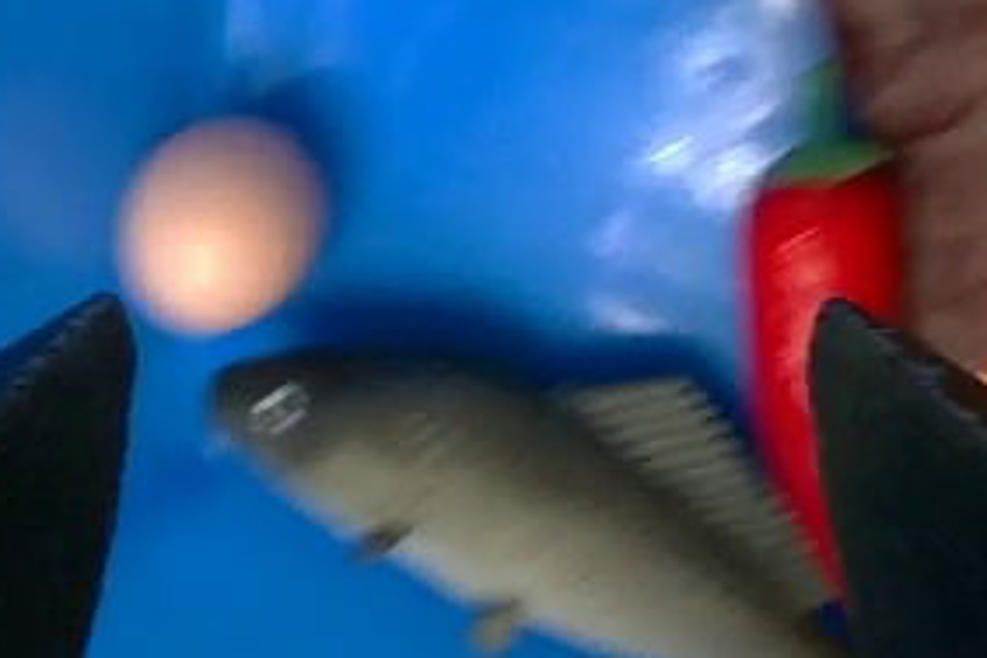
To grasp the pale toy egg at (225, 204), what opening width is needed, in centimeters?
5.0

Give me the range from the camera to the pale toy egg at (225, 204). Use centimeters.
32.3

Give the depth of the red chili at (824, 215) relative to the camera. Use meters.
0.264

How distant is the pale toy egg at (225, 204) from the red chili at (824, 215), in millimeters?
140

